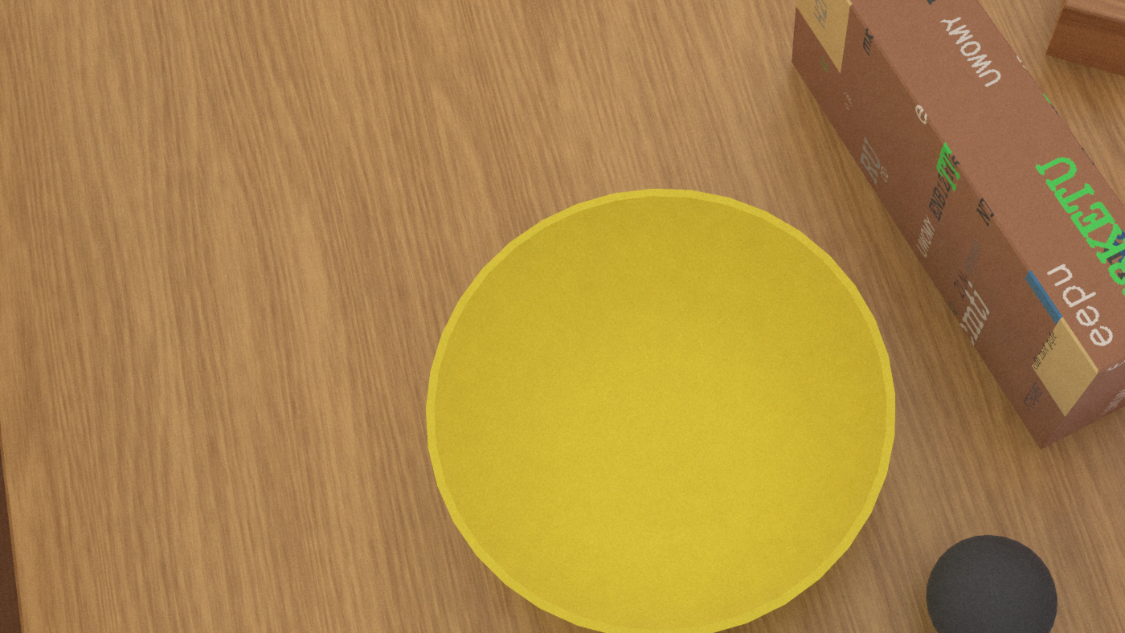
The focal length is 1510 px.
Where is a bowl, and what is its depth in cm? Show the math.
Position in the image: (660, 413)
Edges: (426, 410), (894, 410)
Size in the image = 894 − 426 = 468 px
Physical size ≈ 16.1 cm
Distance from the camera = focal length × physical size ÷ size in the image = 1510 × 16.1 ÷ 468 = 51.9 cm
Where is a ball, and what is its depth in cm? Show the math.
Position in the image: (991, 589)
Edges: (927, 583), (1054, 583)
Size in the image = 1054 − 927 = 127 px
Physical size ≈ 4.1 cm
Distance from the camera = focal length × physical size ÷ size in the image = 1510 × 4.1 ÷ 127 = 48.7 cm
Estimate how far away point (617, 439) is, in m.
0.561
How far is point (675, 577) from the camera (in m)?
0.531
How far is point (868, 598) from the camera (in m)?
0.535
